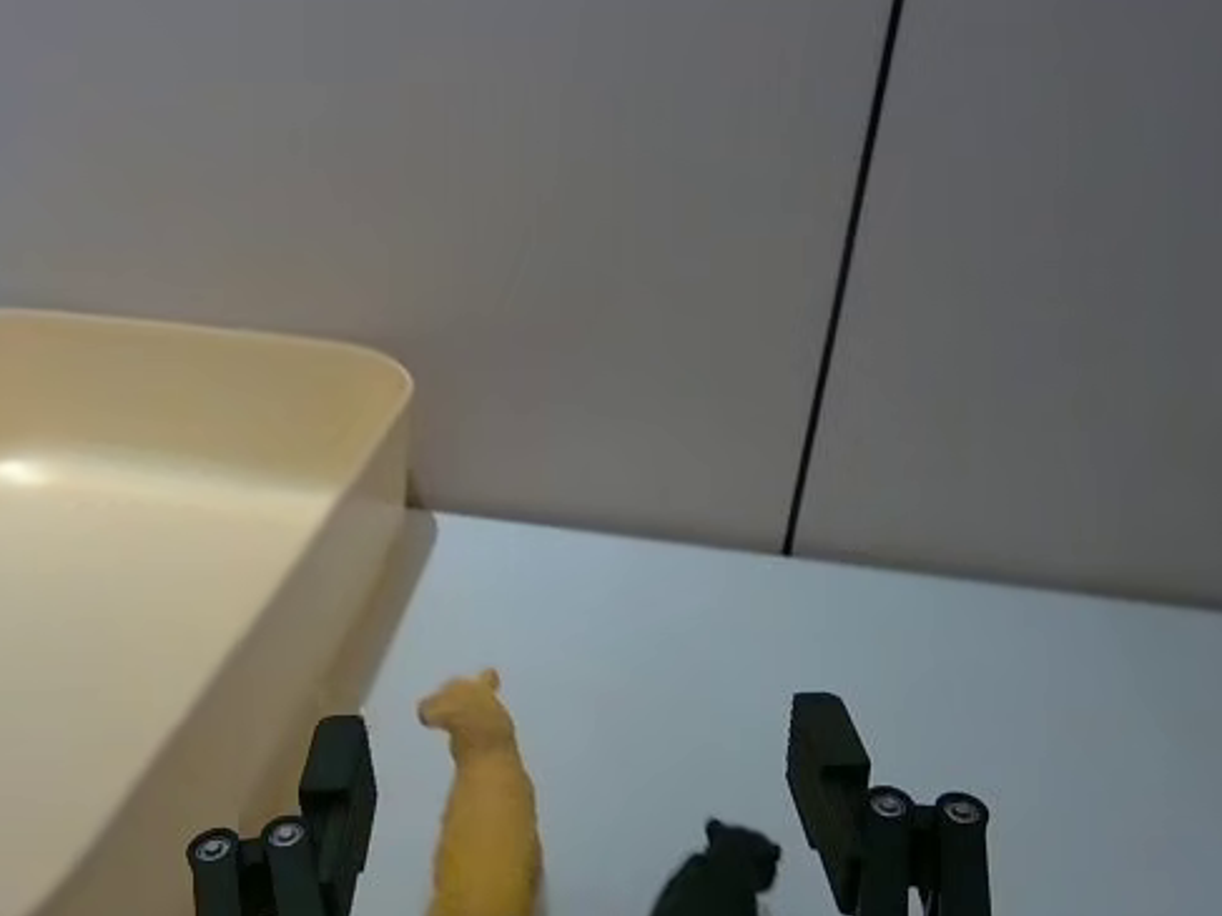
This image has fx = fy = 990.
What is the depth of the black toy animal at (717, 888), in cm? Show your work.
Real size ~ 2.7 cm
Edges: (674, 874), (759, 903)
Size in the image = sqrt((759 - 674)**2 + (903 - 874)**2) = 90 px
Distance = focal length * real size / size in the image = 990 * 2.7 / 90 = 29.7 cm
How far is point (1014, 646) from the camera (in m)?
0.423
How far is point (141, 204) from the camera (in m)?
0.433
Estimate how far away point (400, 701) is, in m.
0.371
